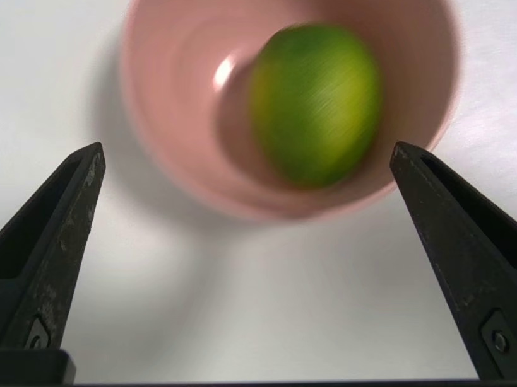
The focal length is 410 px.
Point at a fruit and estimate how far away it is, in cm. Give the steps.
Location: (316, 96)
Edge pixels: (315, 24), (315, 187)
Size in the image = 187 - 24 = 163 px
Physical size ≈ 8.0 cm
Distance = focal length × physical size / size in the image = 410 × 8.0 / 163 = 20.1 cm
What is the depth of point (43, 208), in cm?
9.2
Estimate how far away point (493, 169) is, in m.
0.233
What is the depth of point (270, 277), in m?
0.239
